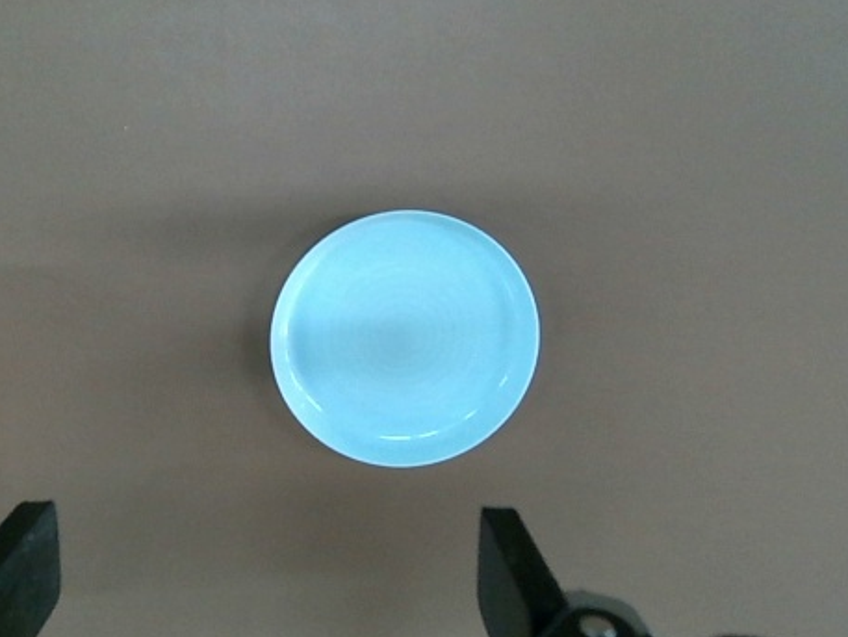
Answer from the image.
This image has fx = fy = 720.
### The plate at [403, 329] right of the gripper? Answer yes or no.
yes

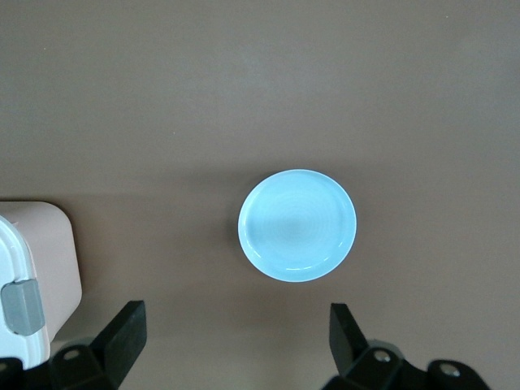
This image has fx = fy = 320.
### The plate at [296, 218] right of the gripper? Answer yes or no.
yes

